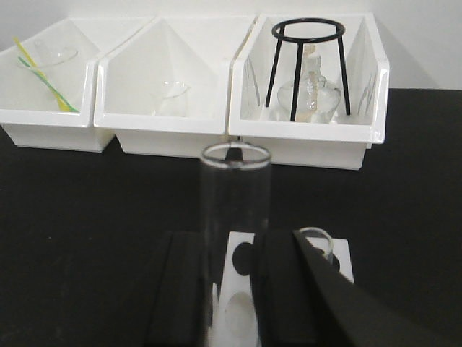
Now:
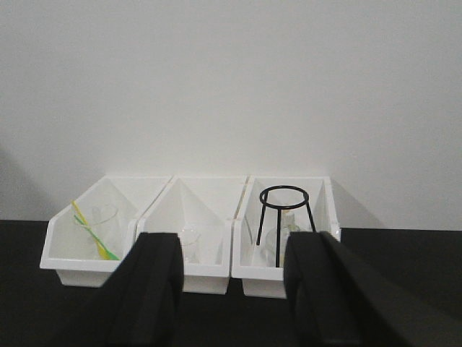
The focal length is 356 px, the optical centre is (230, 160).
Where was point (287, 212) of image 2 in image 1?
[311, 52]
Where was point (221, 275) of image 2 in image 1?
[215, 132]
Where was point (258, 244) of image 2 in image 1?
[267, 105]
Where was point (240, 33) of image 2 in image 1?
out of view
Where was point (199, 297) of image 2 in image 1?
[186, 163]
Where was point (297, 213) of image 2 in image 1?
[325, 56]
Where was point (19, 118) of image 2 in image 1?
out of view
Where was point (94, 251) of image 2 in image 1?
[54, 107]
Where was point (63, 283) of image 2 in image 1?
[15, 143]
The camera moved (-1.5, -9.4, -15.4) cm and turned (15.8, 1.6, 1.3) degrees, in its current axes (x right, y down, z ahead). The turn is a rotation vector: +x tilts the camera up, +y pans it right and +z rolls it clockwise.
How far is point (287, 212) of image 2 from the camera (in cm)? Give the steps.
Same point in image 1: (311, 52)
Lens distortion: small
Corrected for the turn = (311, 52) rotated by (-15.8, -1.6, -1.3) degrees = (296, 152)
Disparity in y = 152 - 212 = -60 px
Pixels from centre = 152 - 160 = -8 px
Depth = (focal length * move down - pixels from centre * move ahead) / disparity = (356 * (-9.4) - (-8) * (-15.4)) / (-60) = (-3346.4 - 123.2) / (-60) = -3469.6 / (-60) = 57.8 cm
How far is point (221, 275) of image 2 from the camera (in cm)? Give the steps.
Same point in image 1: (215, 132)
Lens distortion: small
Corrected for the turn = (215, 132) rotated by (-15.8, -1.6, -1.3) degrees = (205, 232)
Disparity in y = 232 - 275 = -43 px
Pixels from centre = 232 - 160 = 72 px
Depth = (focal length * move down - pixels from centre * move ahead) / disparity = (356 * (-9.4) - 72 * (-15.4)) / (-43) = (-3346.4 - (-1108.8)) / (-43) = -2237.6 / (-43) = 52.0 cm
